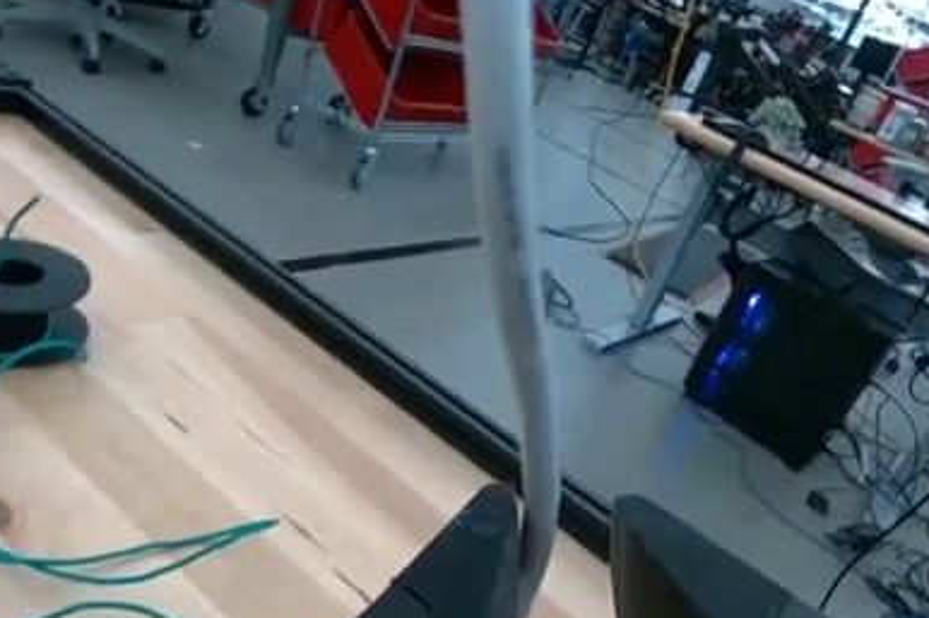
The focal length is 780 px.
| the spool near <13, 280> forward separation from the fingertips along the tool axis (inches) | 11.4 |
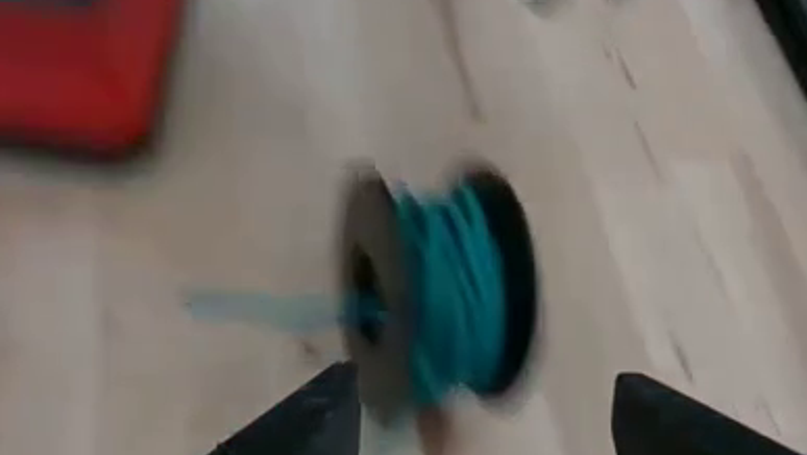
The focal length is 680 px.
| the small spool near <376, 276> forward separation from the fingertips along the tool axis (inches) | 2.6 |
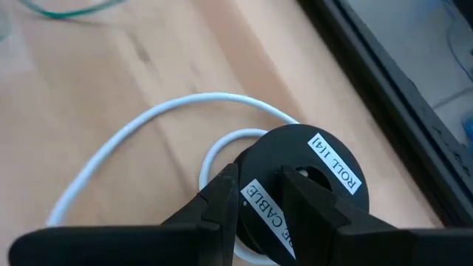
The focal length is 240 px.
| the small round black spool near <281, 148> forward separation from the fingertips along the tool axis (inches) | 0.2 |
